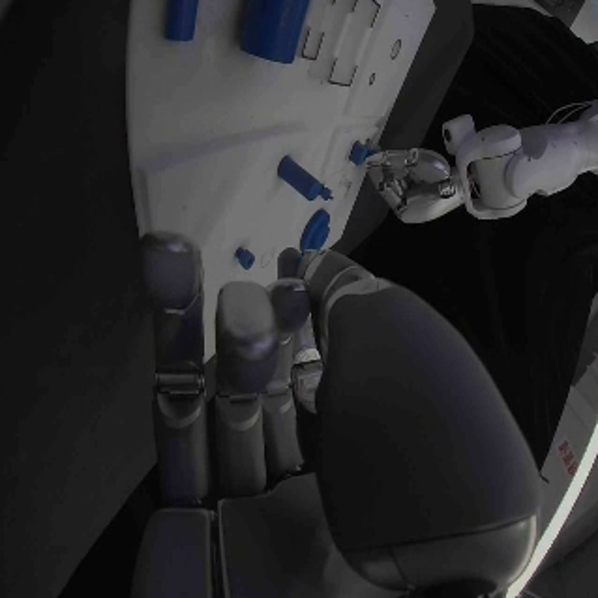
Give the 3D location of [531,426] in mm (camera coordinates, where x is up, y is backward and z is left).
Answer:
(-460, -761, -1037)

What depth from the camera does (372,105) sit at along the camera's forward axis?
0.892 ft

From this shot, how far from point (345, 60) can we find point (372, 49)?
6.1 cm

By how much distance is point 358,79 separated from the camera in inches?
8.63

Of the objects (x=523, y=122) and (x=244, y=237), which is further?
(x=523, y=122)

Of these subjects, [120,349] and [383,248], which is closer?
[120,349]

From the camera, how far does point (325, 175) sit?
0.29 metres

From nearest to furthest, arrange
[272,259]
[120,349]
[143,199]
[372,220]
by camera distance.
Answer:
[143,199], [120,349], [272,259], [372,220]

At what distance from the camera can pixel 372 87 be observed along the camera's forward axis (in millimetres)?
243

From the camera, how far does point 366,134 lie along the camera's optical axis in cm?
30.7

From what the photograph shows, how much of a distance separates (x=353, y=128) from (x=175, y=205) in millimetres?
222

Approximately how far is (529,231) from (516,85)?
64.4cm

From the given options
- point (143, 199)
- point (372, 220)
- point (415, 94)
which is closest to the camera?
point (143, 199)

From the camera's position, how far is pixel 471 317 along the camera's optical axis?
2.611ft

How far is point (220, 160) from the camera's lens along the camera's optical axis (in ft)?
0.49

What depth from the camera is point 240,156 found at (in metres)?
0.16

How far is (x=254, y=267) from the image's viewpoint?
275 mm

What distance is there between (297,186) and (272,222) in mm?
53

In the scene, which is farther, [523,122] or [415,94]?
[523,122]

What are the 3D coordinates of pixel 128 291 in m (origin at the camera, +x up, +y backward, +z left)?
(0.006, -0.167, 0.126)

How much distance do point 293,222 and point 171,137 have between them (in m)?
0.19

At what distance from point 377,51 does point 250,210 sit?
18.6 cm

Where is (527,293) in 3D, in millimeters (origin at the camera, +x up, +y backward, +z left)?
(35, -755, -924)
